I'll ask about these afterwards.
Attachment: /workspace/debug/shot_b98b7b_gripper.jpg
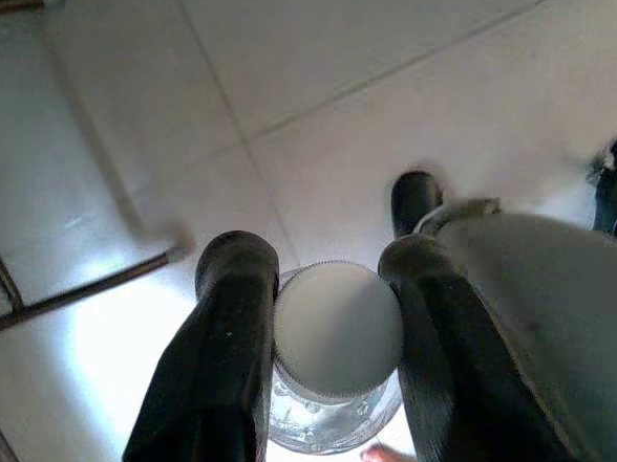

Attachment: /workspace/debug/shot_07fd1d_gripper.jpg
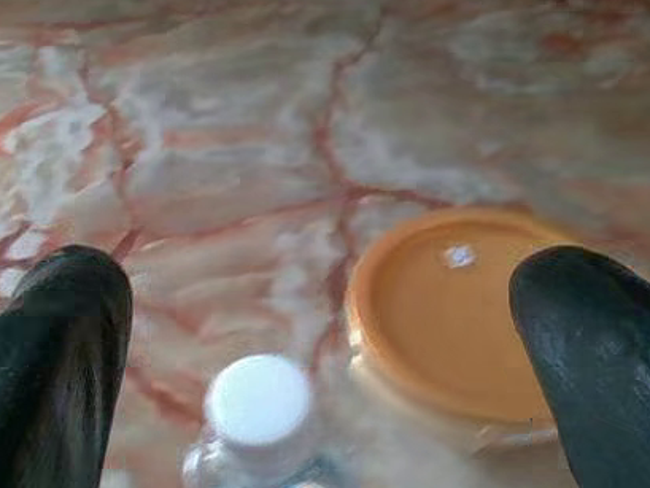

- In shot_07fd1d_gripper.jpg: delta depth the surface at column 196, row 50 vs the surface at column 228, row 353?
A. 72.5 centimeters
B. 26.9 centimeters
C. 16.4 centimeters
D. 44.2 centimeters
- B
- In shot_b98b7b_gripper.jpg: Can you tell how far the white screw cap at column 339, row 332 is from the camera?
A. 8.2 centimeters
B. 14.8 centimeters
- A
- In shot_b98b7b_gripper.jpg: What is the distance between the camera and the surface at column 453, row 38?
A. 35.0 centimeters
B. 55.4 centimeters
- B
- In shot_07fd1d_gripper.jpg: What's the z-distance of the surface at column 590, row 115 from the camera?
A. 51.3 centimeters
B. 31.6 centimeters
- A
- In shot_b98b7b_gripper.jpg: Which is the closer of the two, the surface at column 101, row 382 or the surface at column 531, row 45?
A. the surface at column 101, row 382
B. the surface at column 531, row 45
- B
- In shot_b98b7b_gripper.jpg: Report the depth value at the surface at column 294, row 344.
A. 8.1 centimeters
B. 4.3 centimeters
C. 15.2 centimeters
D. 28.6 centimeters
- A
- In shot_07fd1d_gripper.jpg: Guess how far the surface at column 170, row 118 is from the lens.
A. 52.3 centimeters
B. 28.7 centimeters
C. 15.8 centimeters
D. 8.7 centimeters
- A
